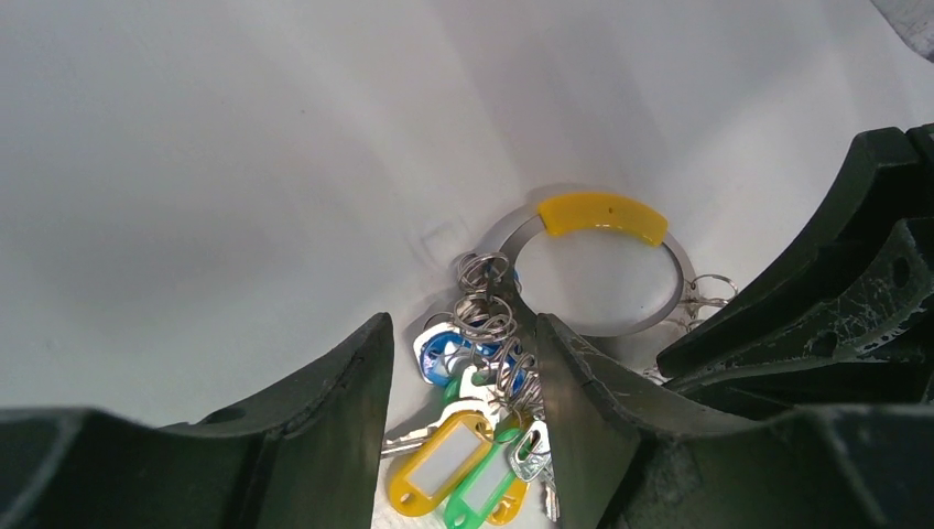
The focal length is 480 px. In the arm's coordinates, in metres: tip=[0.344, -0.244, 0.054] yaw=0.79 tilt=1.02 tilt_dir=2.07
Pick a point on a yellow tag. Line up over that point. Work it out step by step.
Yellow tag: at (455, 449)
Spot straight below the gripper: (417, 318)
Offset right in the picture ~ 0.015 m
Offset up in the picture ~ -0.052 m
Picture right, in the arm's axes = (cos(yaw), sin(yaw)) = (cos(0.79), sin(0.79)) = (0.704, 0.710)
Picture up, in the arm's axes = (-sin(yaw), cos(yaw)) = (-0.710, 0.704)
Move = offset right * picture right + offset up * picture up = 0.015 * (0.704, 0.710) + (-0.052) * (-0.710, 0.704) = (0.047, -0.026) m
Goal = tip + move = (0.344, -0.244) + (0.047, -0.026) = (0.391, -0.270) m
Distance to move = sqrt(0.047**2 + (-0.026)**2) = 0.054 m
Lined up before moving (within 0.02 m)? 0.054 >= 0.02, so no
